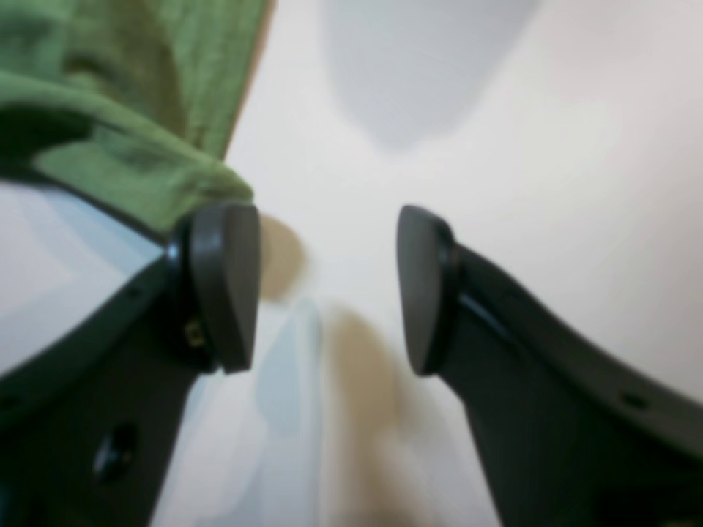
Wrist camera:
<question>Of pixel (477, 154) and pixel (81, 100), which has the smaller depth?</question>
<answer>pixel (81, 100)</answer>
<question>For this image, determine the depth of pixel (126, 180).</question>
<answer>137 mm</answer>
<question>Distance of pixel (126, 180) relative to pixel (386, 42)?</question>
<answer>116 mm</answer>
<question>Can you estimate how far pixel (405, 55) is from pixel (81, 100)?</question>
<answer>124 mm</answer>
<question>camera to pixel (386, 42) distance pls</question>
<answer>166 mm</answer>
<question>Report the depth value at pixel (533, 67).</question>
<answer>185 mm</answer>
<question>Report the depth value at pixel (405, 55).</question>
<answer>168 mm</answer>
